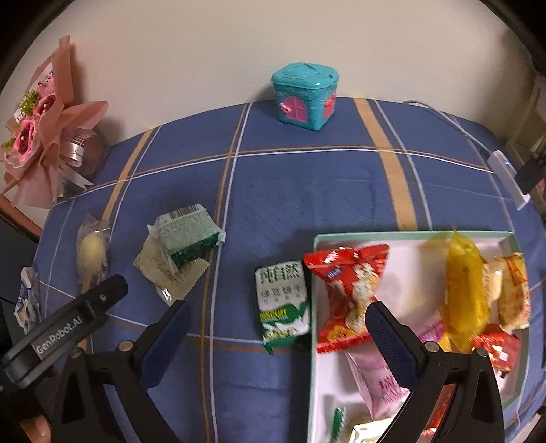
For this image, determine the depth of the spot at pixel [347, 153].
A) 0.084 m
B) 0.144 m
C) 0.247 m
C)
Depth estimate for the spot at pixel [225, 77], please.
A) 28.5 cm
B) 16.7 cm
A)
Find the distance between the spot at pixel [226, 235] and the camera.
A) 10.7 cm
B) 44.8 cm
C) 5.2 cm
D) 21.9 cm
D)
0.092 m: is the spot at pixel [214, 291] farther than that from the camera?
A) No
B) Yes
B)
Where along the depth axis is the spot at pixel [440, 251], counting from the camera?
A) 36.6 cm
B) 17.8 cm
B)
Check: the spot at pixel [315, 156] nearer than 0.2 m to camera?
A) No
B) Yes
A)
